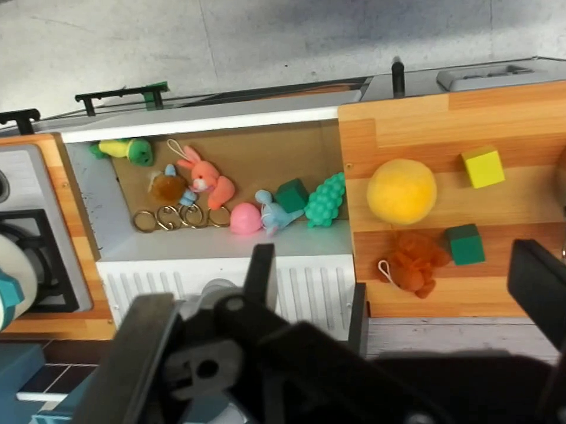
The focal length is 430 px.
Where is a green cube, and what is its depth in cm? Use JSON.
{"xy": [465, 244], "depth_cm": 42.7}
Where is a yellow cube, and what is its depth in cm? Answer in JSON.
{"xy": [483, 167], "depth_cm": 39.4}
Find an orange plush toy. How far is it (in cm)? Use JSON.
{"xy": [415, 262], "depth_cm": 43.4}
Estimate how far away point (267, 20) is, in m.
0.938
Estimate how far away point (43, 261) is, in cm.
52.8
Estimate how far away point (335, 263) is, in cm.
49.7
